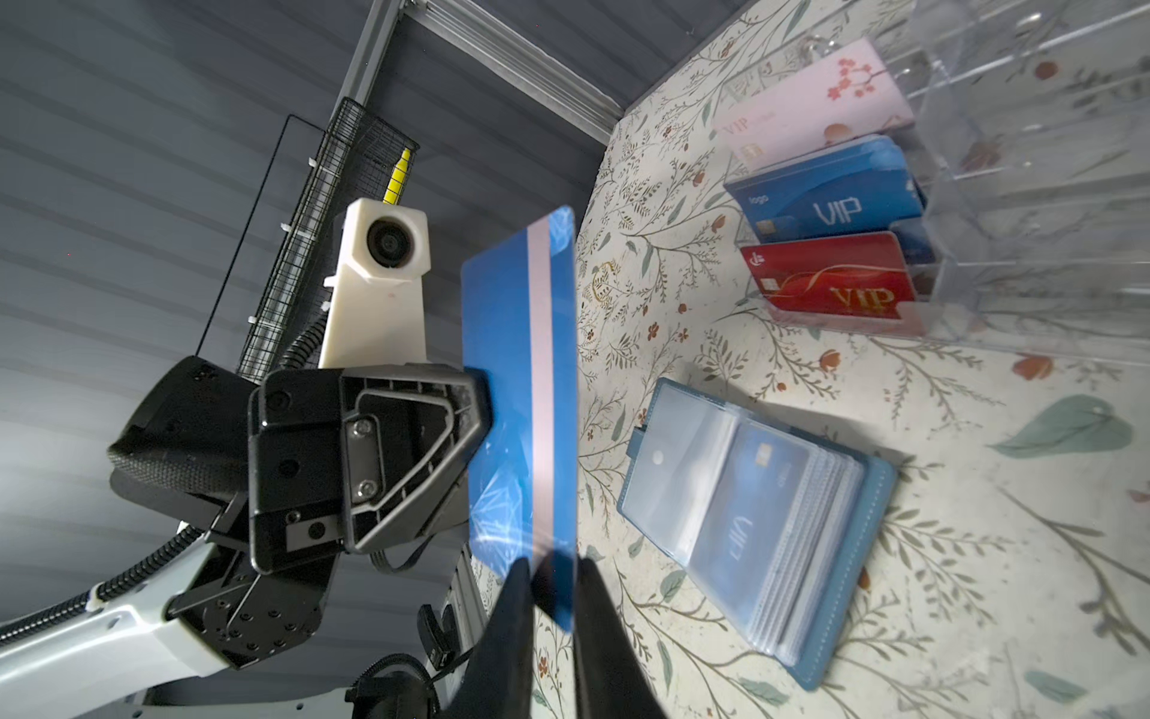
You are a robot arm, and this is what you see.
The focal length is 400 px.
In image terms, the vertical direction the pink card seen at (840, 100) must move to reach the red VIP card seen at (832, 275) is down.
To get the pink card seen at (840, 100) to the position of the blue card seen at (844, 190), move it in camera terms 0.007 m right, 0.034 m down and 0.007 m forward.
